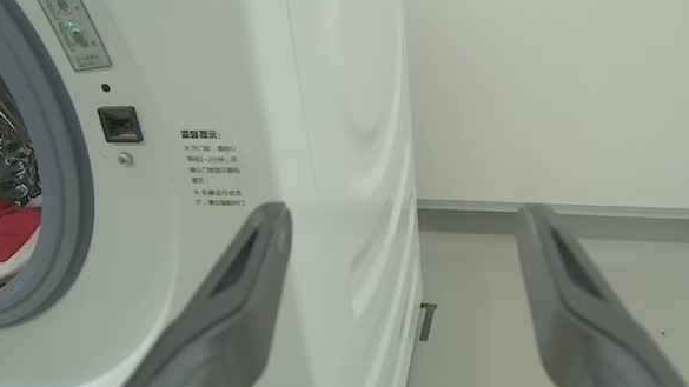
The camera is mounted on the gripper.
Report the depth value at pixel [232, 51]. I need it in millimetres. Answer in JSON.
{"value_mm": 280}
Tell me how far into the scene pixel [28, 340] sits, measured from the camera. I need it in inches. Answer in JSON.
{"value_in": 17.2}
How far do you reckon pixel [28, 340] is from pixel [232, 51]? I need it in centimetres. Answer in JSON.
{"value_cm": 29.8}
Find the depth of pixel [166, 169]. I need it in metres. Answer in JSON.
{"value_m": 0.319}
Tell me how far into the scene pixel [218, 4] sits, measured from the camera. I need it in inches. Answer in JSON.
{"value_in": 10.7}
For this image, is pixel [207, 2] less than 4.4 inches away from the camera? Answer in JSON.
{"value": false}
